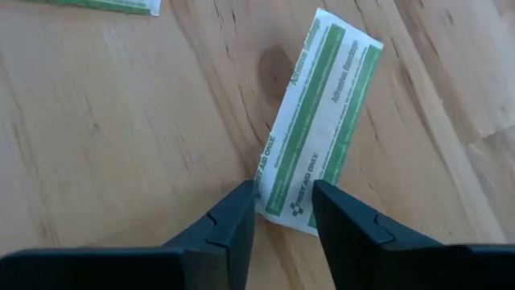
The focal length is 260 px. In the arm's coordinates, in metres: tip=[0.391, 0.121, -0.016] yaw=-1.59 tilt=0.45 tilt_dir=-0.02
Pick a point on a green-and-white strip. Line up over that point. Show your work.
Green-and-white strip: pixel (322, 113)
Spot straight below the gripper: (288, 190)
Offset right in the image ≈ 0.013 m
Offset up in the image ≈ 0.030 m
Image right, in the arm's axes = (cos(yaw), sin(yaw)) = (cos(-1.59), sin(-1.59)) = (-0.019, -1.000)
Image up, in the arm's axes = (-sin(yaw), cos(yaw)) = (1.000, -0.019)
Move = offset right · image right + offset up · image up = 0.013 · (-0.019, -1.000) + 0.030 · (1.000, -0.019) = (0.030, -0.014) m
New position = tip + move = (0.391, 0.121) + (0.030, -0.014) = (0.421, 0.107) m
Length of the move = √(0.030² + (-0.014)²) = 0.033 m
Lined up already (within 0.02 m)? 0.033 ≥ 0.02, so no
